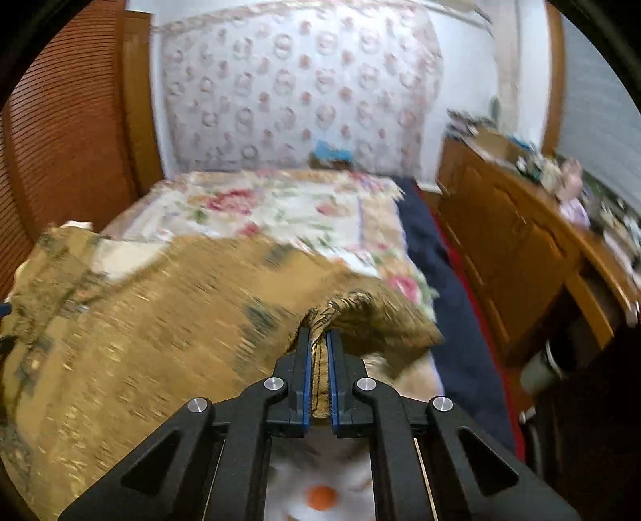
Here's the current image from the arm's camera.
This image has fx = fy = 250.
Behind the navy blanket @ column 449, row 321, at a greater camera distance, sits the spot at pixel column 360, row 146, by 1.20 meters.
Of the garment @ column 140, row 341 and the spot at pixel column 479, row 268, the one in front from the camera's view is the garment @ column 140, row 341.
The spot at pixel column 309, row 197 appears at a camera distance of 1.06 meters.
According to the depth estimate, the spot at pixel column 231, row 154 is 1.84 meters from the camera.
